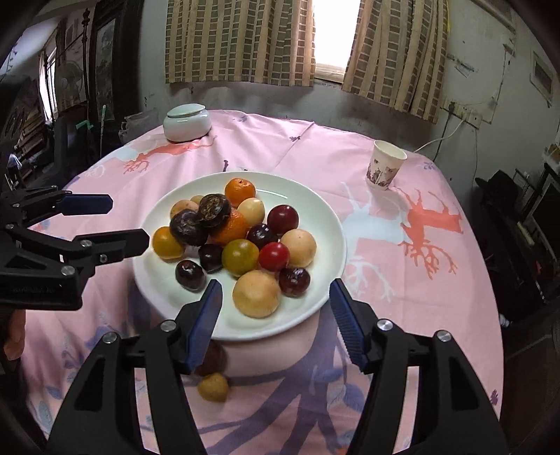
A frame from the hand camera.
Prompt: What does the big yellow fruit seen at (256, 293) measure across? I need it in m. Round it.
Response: 0.05 m, roughly.

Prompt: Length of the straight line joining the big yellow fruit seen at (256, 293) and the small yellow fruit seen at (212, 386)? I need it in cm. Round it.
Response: I'd say 9 cm.

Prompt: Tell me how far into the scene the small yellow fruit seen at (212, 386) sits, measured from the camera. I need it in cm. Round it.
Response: Approximately 13 cm.

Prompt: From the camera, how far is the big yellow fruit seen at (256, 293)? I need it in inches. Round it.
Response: Maybe 7 in.

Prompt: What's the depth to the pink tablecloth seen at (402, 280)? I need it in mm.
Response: It's 235 mm away.

